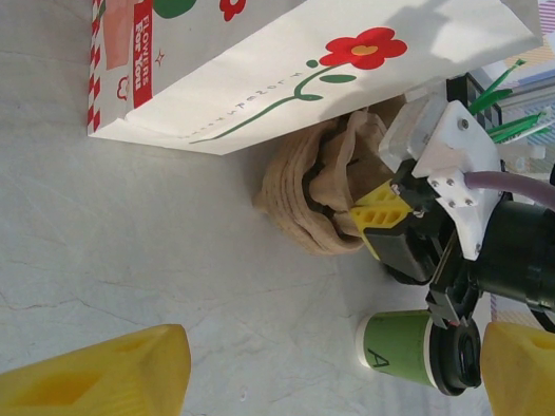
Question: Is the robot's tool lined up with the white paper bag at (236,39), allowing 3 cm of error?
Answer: No.

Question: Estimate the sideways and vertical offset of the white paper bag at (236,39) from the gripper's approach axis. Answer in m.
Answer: Move 0.041 m left and 0.052 m up.

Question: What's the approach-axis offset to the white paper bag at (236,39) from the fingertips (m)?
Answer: It's 0.119 m.

